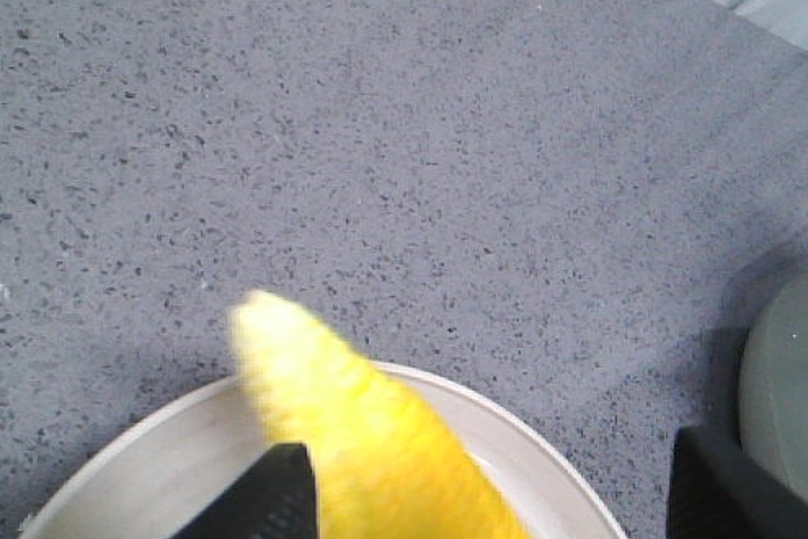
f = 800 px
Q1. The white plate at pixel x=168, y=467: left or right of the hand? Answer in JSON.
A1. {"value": "left"}

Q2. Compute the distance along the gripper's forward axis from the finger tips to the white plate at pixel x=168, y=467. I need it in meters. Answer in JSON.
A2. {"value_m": 0.064}

